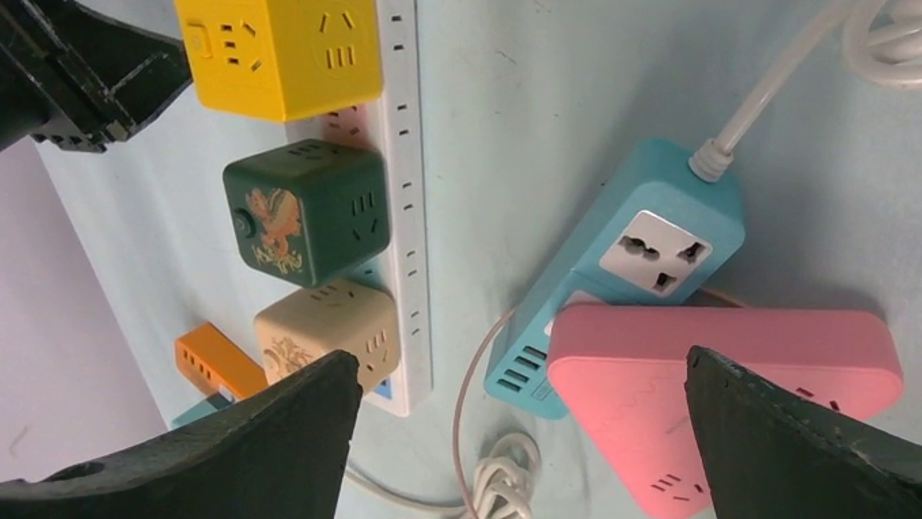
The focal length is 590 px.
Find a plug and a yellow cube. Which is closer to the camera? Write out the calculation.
Plug: at (329, 318), depth ≈ 31.4 cm
Yellow cube: at (276, 19), depth ≈ 22.4 cm
Depths: 22.4 < 31.4
Closer: yellow cube
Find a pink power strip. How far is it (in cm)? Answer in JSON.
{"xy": [820, 352], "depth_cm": 21.7}
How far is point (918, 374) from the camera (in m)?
0.24
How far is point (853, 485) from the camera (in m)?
0.07
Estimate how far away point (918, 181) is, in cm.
21.1
